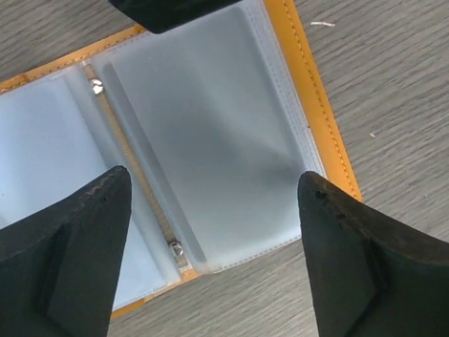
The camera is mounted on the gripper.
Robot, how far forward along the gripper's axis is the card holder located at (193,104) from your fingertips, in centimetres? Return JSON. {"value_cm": 2.0}
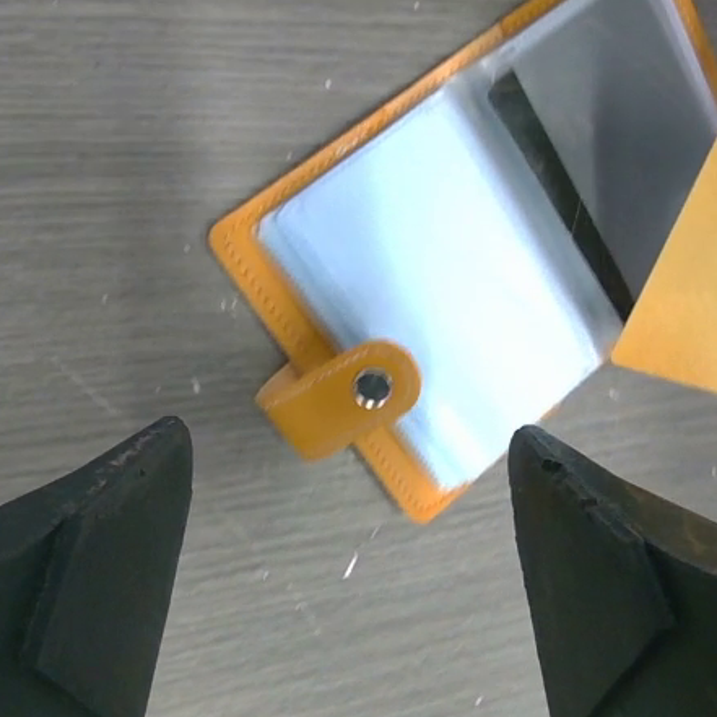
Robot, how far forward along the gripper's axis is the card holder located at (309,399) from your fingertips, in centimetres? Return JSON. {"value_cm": 2.2}
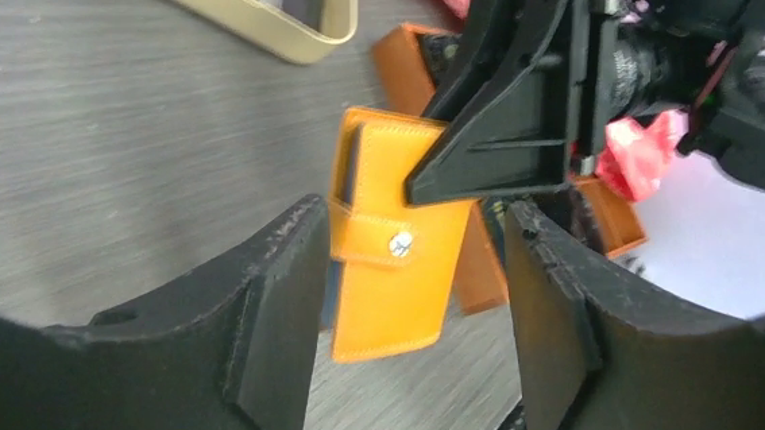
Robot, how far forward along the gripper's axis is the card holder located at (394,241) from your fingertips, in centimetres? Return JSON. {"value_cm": 4.5}
